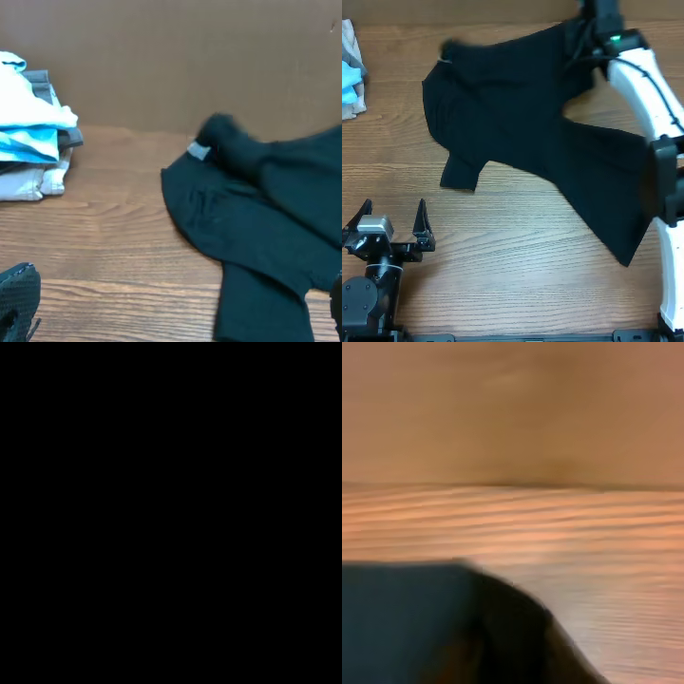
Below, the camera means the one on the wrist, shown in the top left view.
gripper lateral delta to the cloth at (312, 209) ... 16.4 cm to the right.
jaw tip to the small white label at (198, 151) distance ... 41.1 cm.
distance camera to the cloth at (312, 209) ... 41.0 cm.
